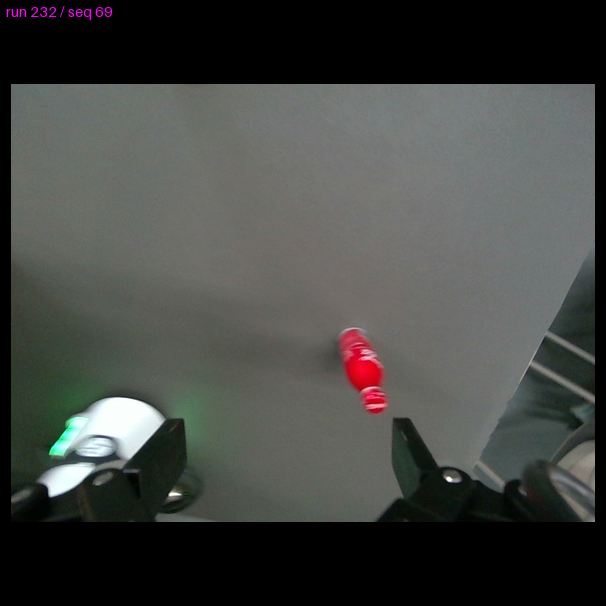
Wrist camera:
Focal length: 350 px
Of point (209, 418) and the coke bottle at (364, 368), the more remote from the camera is point (209, 418).
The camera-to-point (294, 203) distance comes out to 52 cm.
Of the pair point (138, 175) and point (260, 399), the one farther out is point (260, 399).
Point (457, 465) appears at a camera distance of 70 cm.
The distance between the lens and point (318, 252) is 55 cm.
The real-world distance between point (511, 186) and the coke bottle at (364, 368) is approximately 36 cm.
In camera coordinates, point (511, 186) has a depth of 53 cm.
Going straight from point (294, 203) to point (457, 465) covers 60 cm.
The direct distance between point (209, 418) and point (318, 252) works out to 36 cm.
